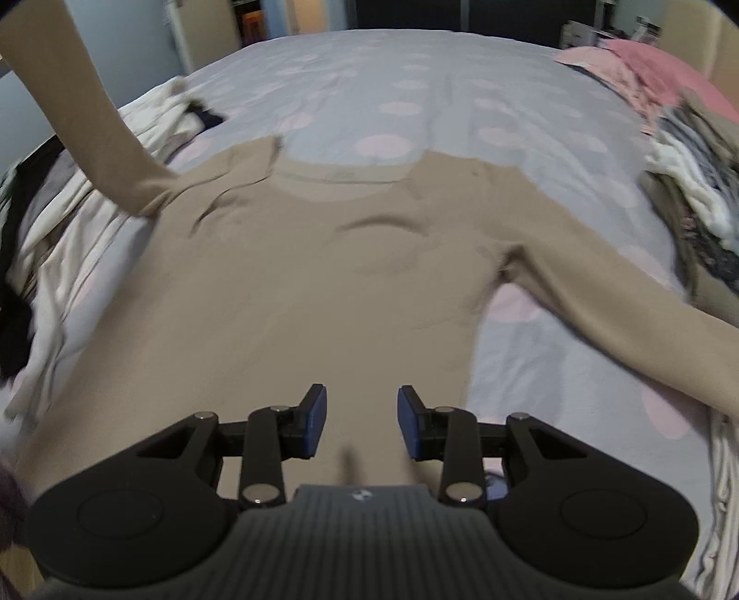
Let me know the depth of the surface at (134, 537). Approximately 0.038 metres
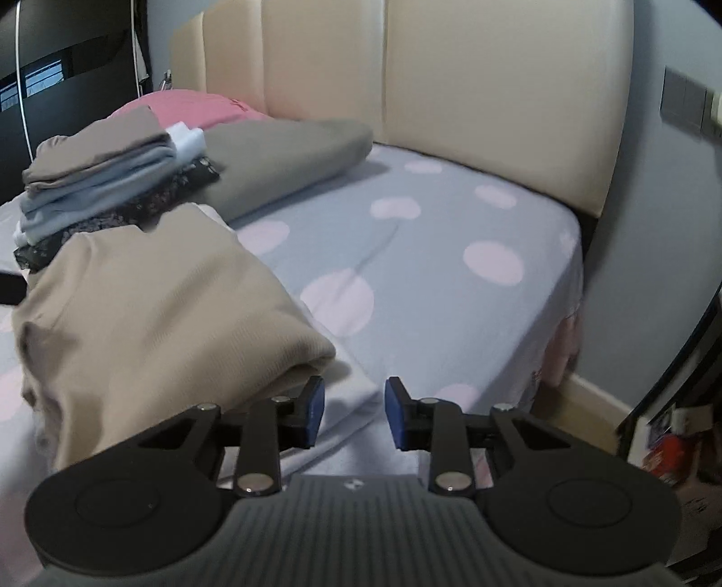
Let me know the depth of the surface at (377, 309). Approximately 0.269 metres
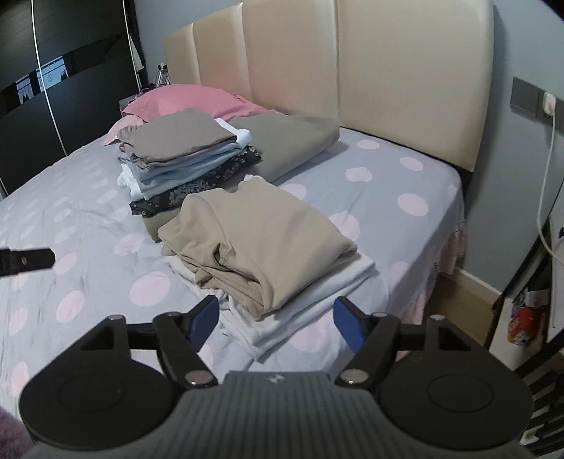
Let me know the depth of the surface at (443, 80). Approximately 0.486 metres
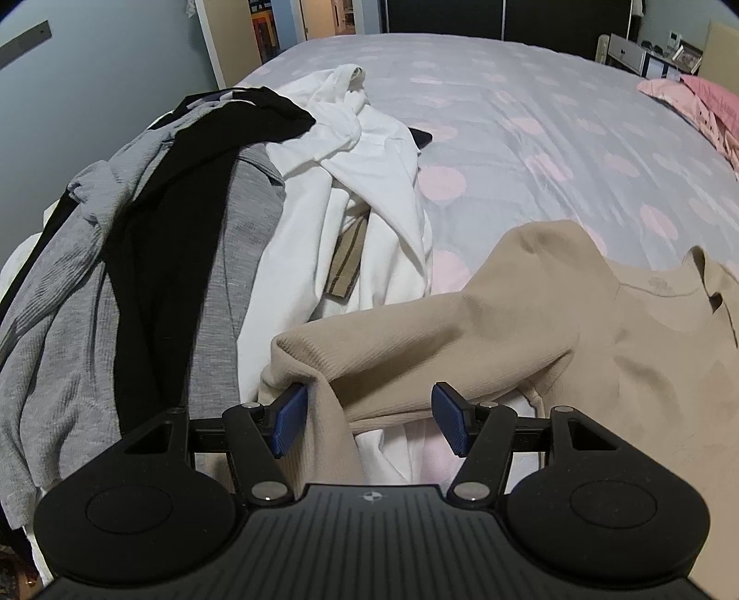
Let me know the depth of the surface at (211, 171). Approximately 0.203 metres
